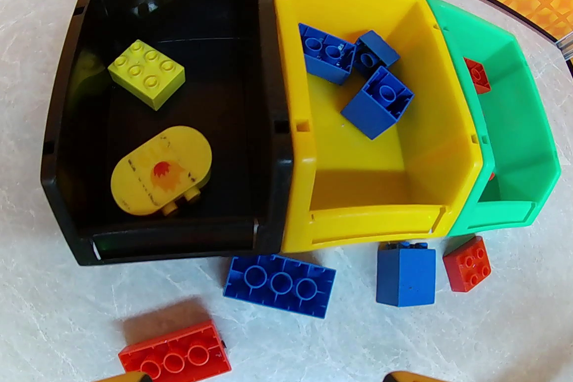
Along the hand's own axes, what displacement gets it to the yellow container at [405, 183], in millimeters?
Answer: 124 millimeters right; 0 millimeters up; 157 millimeters forward
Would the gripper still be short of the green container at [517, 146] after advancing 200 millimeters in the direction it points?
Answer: No
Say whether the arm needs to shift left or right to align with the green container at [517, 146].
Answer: Right
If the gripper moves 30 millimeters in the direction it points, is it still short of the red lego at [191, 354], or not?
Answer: Yes
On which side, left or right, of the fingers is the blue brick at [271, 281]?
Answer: Right
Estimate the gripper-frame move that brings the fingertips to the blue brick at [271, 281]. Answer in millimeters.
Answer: 17 millimeters right; 38 millimeters down; 97 millimeters forward
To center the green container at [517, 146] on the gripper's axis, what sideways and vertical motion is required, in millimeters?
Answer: 250 millimeters right; 40 millimeters up
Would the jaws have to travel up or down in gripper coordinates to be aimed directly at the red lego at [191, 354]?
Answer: Down
